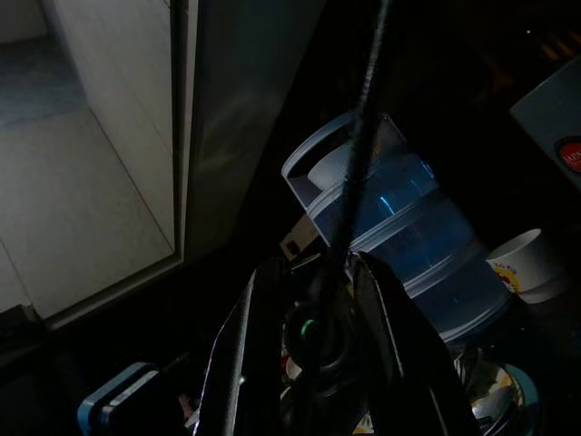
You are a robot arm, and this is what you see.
Tell me if the spot at x=58, y=14 is beyond 50 cm from the camera.
yes
Which of the spot at x=380, y=269 and the spot at x=22, y=288 is at the greater distance from the camera?
the spot at x=22, y=288
How far away from the viewer does the spot at x=39, y=216 sit? (Unit: centimetres) Roughly is fine.
about 122 cm
Do you think the spot at x=37, y=152 or the spot at x=462, y=313 is closer to the camera?
the spot at x=462, y=313
how far is the spot at x=39, y=216 from the spot at x=22, y=288 in real life
(Unit: centimetres) Roughly is fine.
about 24 cm
Using depth, how far is the spot at x=58, y=14 from the spot at x=380, y=269? (Unit: centimetres) Roughly is fine.
about 130 cm
How much is the distance from the spot at x=37, y=152 to the spot at x=34, y=225? (Unit: centimetres) Roughly is fine.
about 26 cm
